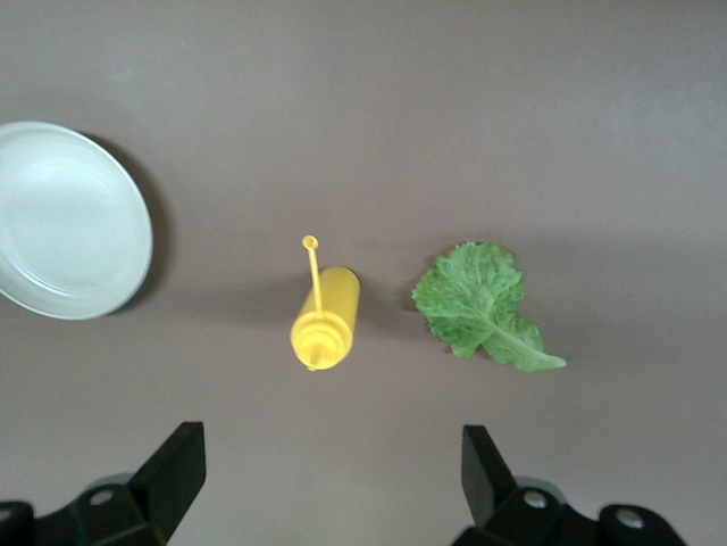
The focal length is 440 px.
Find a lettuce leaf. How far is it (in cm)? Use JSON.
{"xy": [470, 295], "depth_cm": 45.2}
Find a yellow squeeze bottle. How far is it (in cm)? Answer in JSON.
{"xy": [322, 332], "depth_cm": 32.8}
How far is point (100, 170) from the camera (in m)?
0.438
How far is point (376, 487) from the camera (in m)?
0.545
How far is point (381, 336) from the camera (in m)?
0.489
